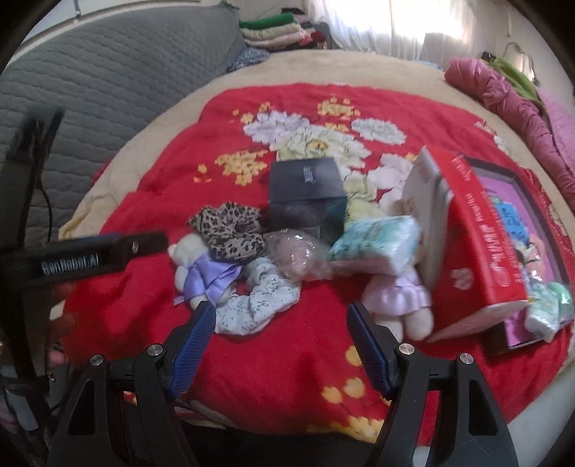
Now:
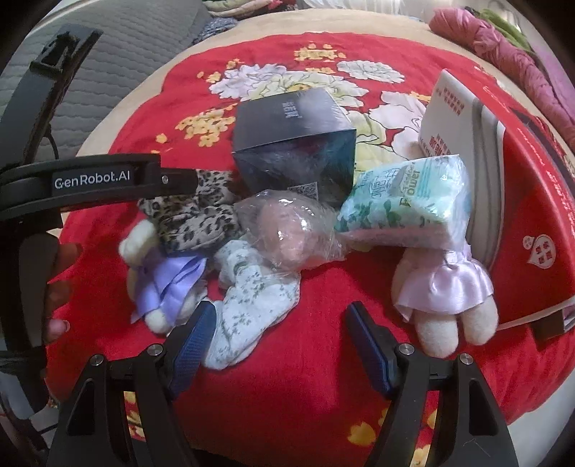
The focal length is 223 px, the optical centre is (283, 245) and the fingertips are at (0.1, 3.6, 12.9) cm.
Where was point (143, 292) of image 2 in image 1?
[192, 283]
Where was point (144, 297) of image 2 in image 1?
[191, 286]
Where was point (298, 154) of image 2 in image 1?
[309, 208]
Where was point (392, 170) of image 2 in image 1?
[368, 224]
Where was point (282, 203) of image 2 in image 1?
[295, 238]
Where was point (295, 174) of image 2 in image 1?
[306, 220]
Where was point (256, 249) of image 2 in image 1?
[275, 265]
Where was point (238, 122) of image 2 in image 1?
[269, 175]
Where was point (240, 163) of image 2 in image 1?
[270, 209]
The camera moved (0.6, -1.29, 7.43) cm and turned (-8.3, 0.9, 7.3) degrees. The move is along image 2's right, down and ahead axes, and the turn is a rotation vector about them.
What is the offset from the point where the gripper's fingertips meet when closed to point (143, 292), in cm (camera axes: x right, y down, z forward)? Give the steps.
In image 1: (192, 283)
Lens distortion: too large to triangulate
Depth by eye ≈ 12.1 cm
Right of the camera ≈ -9.0 cm
Down from the camera ≈ 3.1 cm
Offset = (right, down, depth) - fingertips = (-9.0, 3.1, 12.1) - (0.1, 3.6, 12.9) = (-9.1, -0.5, -0.8) cm
Between the fingers? no
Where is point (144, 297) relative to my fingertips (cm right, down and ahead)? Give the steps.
In image 1: (191, 286)
Lens distortion: too large to triangulate
Depth by eye ≈ 11.9 cm
Right of the camera ≈ -8.9 cm
Down from the camera ≈ 3.4 cm
Offset = (right, down, depth) - fingertips = (-8.9, 3.4, 11.9) - (0.1, 3.6, 12.9) = (-9.0, -0.2, -1.0) cm
Between the fingers? no
